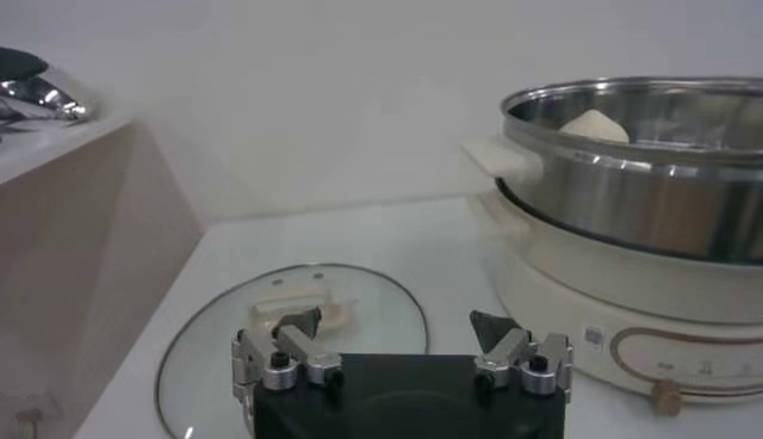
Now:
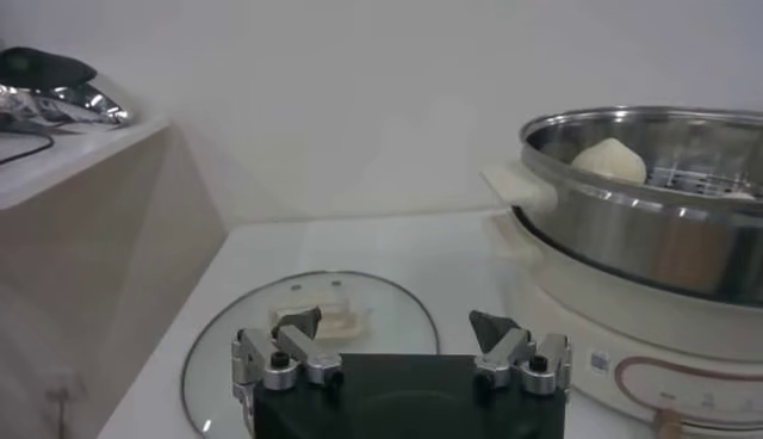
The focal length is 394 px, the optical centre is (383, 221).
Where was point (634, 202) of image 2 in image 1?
[623, 163]
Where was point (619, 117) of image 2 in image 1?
[600, 89]
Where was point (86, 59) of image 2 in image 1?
[37, 52]
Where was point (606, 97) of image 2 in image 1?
[583, 75]
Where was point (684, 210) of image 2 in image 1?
[674, 168]
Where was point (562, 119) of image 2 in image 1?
[542, 93]
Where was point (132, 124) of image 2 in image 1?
[92, 120]
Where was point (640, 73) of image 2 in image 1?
[616, 49]
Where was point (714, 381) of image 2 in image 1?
[711, 346]
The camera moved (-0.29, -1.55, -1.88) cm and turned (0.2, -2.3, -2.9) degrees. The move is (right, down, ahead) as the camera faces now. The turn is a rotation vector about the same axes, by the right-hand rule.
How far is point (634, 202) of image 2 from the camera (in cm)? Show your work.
Same point in image 1: (623, 163)
Lens distortion: small
With the camera's turn undone = (623, 163) rotated by (-0.2, 2.3, 2.9) degrees = (648, 176)
Shift in y = 176 − 202 = -26 px
Pixels from centre = 176 − 221 = -45 px
Depth = (focal length × move down − pixels from centre × move ahead) / shift = (394 × (-1.55) − (-45) × (-1.88)) / (-26) = (-610.7 − 84.6) / (-26) = -695.3 / (-26) = 26.7 cm
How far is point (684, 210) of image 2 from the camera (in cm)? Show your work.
Same point in image 1: (674, 168)
Lens distortion: small
With the camera's turn undone = (674, 168) rotated by (-0.2, 2.3, 2.9) degrees = (701, 183)
Shift in y = 183 − 210 = -27 px
Pixels from centre = 183 − 221 = -38 px
Depth = (focal length × move down − pixels from centre × move ahead) / shift = (394 × (-1.55) − (-38) × (-1.88)) / (-27) = (-610.7 − 71.44) / (-27) = -682.14 / (-27) = 25.3 cm
